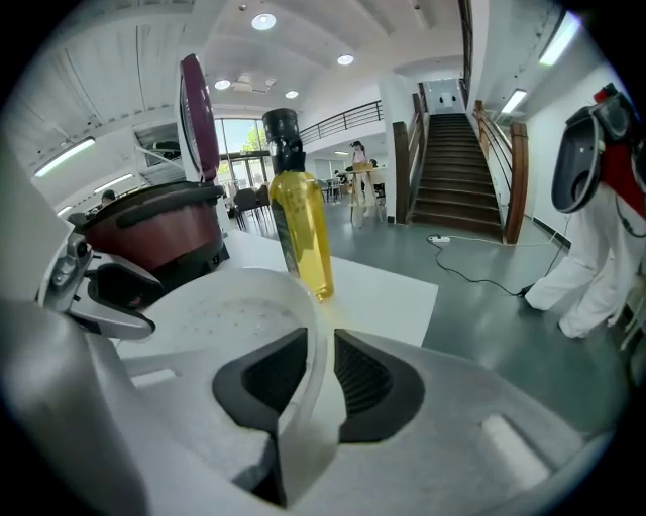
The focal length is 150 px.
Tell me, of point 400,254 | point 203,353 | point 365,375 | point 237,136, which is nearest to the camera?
point 365,375

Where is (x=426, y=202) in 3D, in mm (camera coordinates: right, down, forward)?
(1525, -745, 1850)

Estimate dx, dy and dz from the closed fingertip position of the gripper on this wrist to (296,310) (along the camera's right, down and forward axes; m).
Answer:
(-0.015, 0.001, 0.034)

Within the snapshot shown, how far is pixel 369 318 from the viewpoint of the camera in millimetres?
148

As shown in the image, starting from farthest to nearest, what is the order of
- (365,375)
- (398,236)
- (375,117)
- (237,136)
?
(237,136)
(375,117)
(398,236)
(365,375)

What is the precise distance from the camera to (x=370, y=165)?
1721 mm

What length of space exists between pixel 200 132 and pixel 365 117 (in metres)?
6.489

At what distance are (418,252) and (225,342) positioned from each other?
1.477 meters

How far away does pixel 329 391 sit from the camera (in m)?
0.091

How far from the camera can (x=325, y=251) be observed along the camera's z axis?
160 mm

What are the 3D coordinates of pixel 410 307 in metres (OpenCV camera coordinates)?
(0.101, 0.060, 0.150)

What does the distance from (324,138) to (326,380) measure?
7.101 metres

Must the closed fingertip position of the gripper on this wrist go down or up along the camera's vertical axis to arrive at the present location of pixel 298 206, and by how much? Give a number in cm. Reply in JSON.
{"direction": "up", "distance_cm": 9.5}

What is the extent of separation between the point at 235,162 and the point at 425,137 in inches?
249.27

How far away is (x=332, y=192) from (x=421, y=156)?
287.3 cm

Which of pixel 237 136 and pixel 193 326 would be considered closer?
pixel 193 326

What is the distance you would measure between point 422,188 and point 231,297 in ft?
8.847

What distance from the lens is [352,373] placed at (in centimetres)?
7.3

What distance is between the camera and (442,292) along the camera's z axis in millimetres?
772

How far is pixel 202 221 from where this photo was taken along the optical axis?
241 mm

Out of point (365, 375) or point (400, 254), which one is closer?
point (365, 375)

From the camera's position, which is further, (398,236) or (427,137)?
(427,137)

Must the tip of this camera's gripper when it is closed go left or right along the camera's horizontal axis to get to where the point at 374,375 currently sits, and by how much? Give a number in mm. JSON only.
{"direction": "right", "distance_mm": 33}

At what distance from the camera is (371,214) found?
7.672ft

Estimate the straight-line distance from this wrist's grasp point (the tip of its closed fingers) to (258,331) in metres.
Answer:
0.072

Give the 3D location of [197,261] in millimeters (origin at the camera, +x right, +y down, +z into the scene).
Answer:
(-228, 14, 241)

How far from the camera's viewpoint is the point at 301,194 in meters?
0.126
